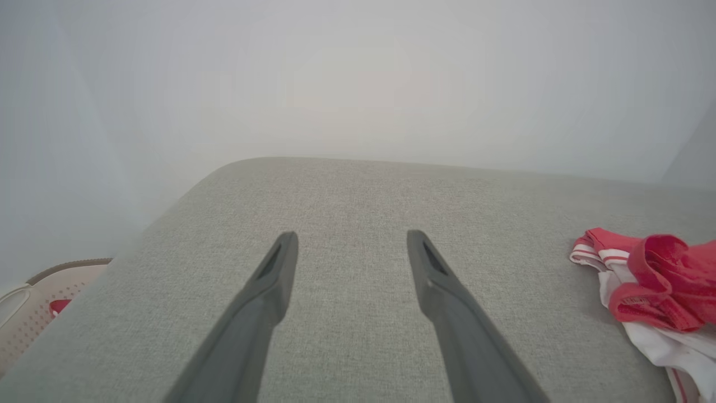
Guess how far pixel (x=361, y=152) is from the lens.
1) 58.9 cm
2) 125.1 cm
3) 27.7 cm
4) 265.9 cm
1
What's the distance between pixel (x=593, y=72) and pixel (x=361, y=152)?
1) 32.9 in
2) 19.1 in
2
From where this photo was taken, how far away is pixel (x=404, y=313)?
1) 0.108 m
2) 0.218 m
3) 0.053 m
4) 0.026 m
2
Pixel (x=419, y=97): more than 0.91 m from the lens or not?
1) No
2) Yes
1
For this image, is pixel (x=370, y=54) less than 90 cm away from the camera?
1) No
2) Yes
2
